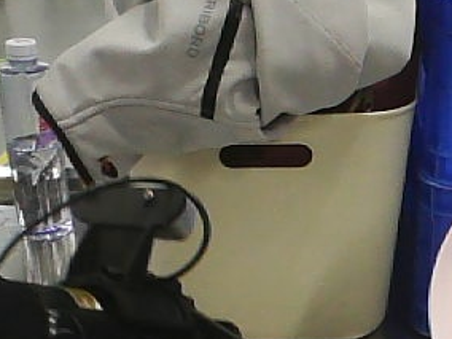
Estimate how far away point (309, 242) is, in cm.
68.4
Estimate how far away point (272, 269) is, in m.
0.696
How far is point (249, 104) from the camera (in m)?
0.537
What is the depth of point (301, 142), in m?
0.642
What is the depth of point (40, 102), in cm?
54.9
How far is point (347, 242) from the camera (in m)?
0.683
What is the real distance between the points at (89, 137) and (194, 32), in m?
0.105
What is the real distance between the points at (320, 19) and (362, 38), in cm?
3.4
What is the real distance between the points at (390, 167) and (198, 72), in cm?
20.6
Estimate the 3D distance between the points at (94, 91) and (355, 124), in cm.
21.0
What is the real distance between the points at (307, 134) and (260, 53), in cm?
13.0
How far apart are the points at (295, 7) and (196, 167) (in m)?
0.179
